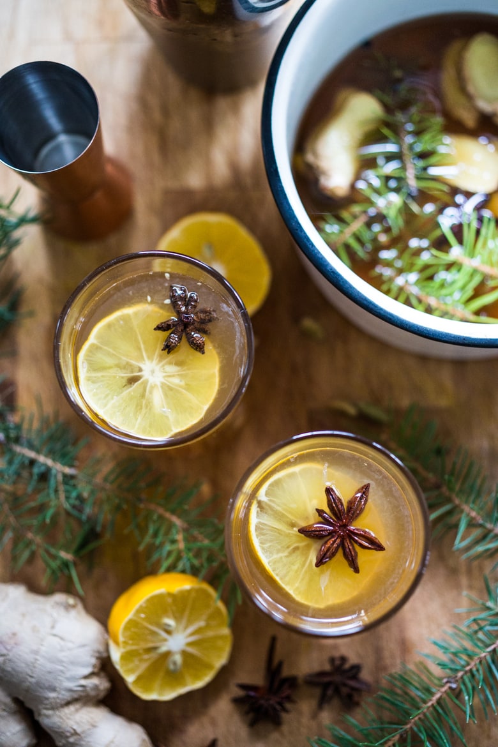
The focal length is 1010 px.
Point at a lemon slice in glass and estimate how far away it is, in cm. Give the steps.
Position in the image: (302, 550)
Opposite edges: (278, 473), (339, 603)
Size in the image = √((339 - 278)² + (603 - 473)²) = 144 px
True size ≈ 5.6 cm
Depth = focal length · true size / size in the image = 1010 · 5.6 / 144 = 39.3 cm
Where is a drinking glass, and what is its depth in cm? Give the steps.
Position in the image: (295, 552)
Opposite edges: (258, 460), (394, 610)
Size in the image = √((394 - 258)² + (610 - 460)²) = 202 px
True size ≈ 8.0 cm
Depth = focal length · true size / size in the image = 1010 · 8.0 / 202 = 40.0 cm
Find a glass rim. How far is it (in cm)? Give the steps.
Position in the image: (326, 624)
Opposite edges: (304, 634), (356, 434)
Size in the image = √((356 - 304)² + (634 - 434)²) = 207 px
True size ≈ 8.1 cm
Depth = focal length · true size / size in the image = 1010 · 8.1 / 207 = 39.5 cm
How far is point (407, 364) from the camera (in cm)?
45.5
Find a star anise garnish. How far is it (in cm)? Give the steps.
Position in the image: (268, 693)
Opposite edges: (253, 725), (274, 636)
Size in the image = √((274 - 253)² + (725 - 636)²) = 91 px
True size ≈ 3.9 cm
Depth = focal length · true size / size in the image = 1010 · 3.9 / 91 = 43.3 cm
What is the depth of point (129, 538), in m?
0.447
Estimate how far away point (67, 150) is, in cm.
45.1
